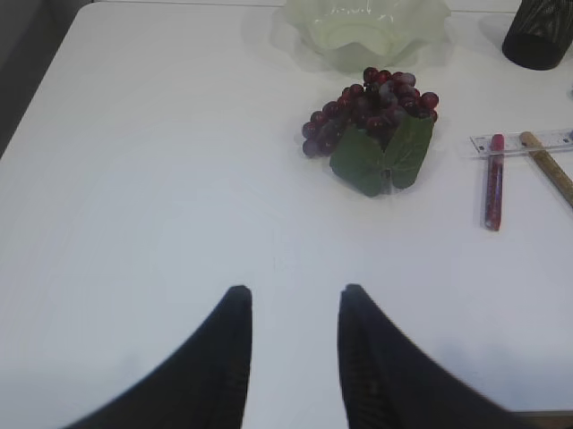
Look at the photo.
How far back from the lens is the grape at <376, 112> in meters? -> 0.474
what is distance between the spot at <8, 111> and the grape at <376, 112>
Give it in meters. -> 0.493
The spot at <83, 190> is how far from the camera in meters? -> 0.440
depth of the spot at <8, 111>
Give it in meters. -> 0.604
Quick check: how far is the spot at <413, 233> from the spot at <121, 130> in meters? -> 0.333
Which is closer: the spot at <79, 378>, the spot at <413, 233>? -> spot at <79, 378>
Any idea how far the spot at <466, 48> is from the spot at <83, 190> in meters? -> 0.525
